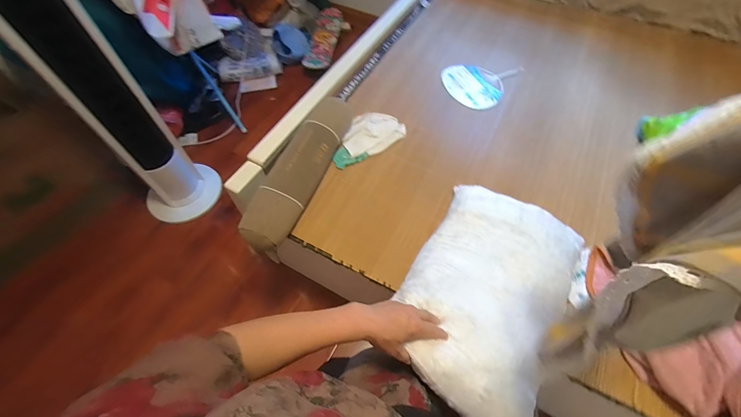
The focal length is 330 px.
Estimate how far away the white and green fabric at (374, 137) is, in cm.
99.0
